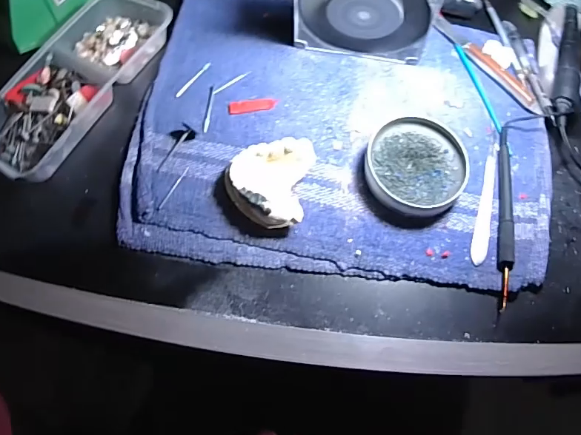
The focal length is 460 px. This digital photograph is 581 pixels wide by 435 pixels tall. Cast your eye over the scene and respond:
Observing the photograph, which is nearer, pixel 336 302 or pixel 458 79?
pixel 336 302

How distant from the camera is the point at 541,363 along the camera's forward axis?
309mm

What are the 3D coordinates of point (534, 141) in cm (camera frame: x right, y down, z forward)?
(22.7, -6.7, 37.5)

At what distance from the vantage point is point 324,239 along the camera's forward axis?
34.4 centimetres

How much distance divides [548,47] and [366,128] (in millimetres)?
252

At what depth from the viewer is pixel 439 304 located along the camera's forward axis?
32.9cm

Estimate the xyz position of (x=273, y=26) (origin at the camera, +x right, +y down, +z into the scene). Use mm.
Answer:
(-15, -188, 424)

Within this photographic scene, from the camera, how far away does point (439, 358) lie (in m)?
0.31

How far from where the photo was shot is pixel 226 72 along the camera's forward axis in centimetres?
40.3

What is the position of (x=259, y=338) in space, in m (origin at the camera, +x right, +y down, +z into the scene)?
(-0.021, 0.086, 0.317)

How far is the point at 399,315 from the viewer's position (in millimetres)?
326

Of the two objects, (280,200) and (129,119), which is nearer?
(280,200)

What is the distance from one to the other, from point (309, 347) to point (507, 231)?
17.9 cm

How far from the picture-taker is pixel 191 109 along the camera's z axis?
0.39 metres

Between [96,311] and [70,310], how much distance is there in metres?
0.02

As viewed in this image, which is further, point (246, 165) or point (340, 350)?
point (246, 165)

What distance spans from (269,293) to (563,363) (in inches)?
9.71

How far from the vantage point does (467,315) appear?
0.33m

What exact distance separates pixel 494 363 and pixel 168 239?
26.9cm

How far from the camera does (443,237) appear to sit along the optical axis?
13.54 inches

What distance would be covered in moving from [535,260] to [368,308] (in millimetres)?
144
